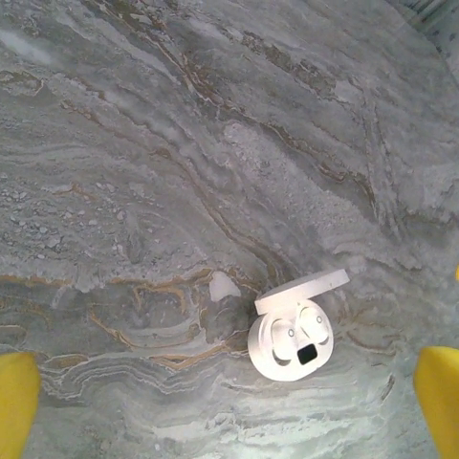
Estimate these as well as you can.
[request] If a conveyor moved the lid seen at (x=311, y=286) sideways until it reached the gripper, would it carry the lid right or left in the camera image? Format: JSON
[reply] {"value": "left"}
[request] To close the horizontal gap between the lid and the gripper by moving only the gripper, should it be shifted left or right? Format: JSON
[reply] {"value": "right"}
